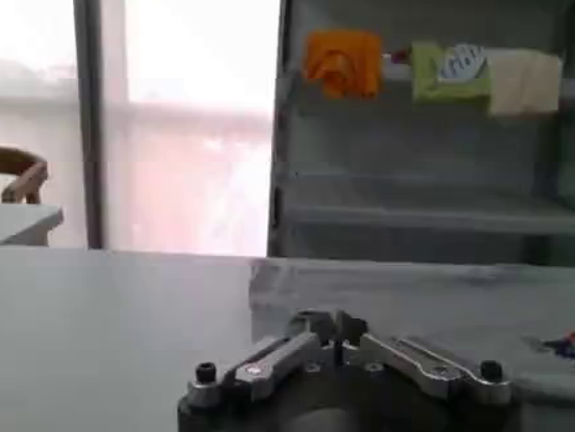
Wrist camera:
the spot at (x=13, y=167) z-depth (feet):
4.8
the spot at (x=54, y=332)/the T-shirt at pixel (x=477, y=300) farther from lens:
T-shirt at pixel (x=477, y=300)
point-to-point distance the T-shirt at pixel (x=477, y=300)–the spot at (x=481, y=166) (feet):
3.6
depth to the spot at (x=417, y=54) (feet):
3.3
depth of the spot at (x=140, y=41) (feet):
5.1
